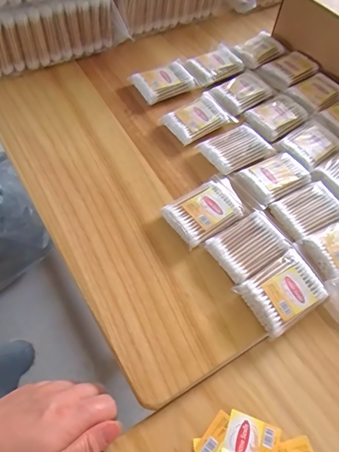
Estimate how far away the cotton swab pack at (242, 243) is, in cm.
37.8
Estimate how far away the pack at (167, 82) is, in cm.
51.1
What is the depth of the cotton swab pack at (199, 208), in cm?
40.2
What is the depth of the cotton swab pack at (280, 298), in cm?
35.3
